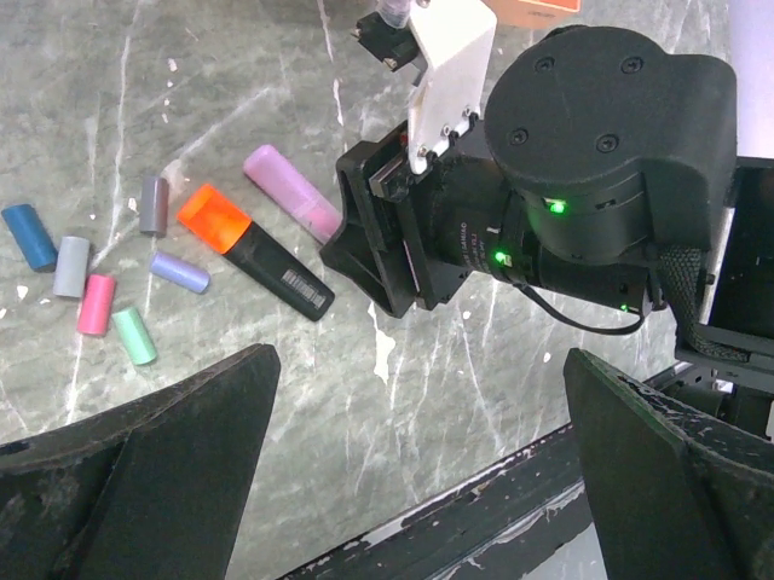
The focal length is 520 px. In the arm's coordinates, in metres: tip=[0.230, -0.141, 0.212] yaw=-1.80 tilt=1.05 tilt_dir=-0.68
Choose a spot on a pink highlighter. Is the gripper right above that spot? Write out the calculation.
Pink highlighter: at (270, 169)
Where the gripper would land: (224, 323)
Gap right in the picture ≈ 0.024 m
Gap up in the picture ≈ 0.096 m
Picture right, in the arm's axes = (cos(yaw), sin(yaw)) = (cos(-1.80), sin(-1.80)) = (-0.227, -0.974)
Picture up, in the arm's axes = (-sin(yaw), cos(yaw)) = (0.974, -0.227)
Move = gap right × picture right + gap up × picture up = 0.024 × (-0.227, -0.974) + 0.096 × (0.974, -0.227) = (0.088, -0.045) m
New position = tip + move = (0.230, -0.141) + (0.088, -0.045) = (0.318, -0.186) m
Distance to move = √(0.088² + (-0.045)²) = 0.099 m
Lined up (within 0.02 m)? 0.099 ≥ 0.02, so no
